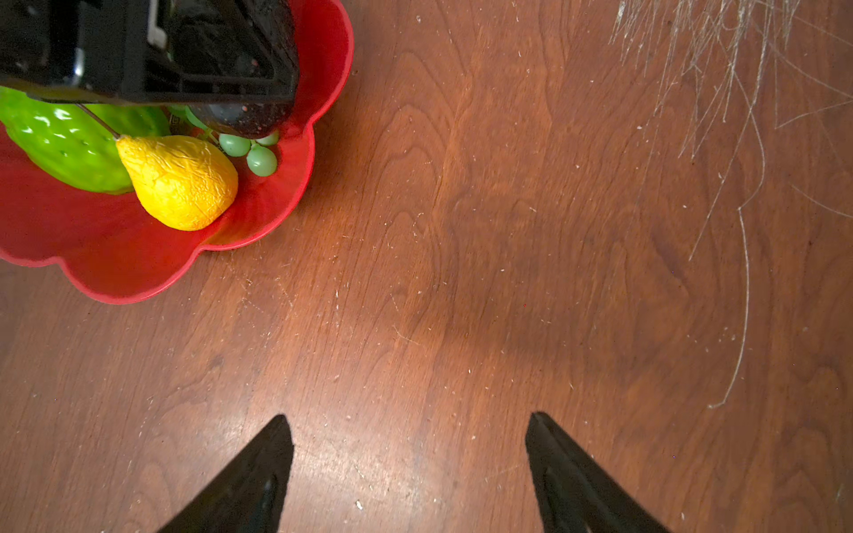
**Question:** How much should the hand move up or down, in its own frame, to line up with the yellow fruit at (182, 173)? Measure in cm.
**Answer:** Move 5.1 cm up.

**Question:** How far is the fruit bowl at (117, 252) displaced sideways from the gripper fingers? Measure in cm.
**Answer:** Around 18.1 cm left.

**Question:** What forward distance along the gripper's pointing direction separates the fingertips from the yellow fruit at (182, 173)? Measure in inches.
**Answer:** Close to 4.7 in.

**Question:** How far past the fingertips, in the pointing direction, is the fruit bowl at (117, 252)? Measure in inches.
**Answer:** Approx. 4.3 in.

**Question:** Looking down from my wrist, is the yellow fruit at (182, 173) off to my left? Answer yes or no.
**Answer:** yes

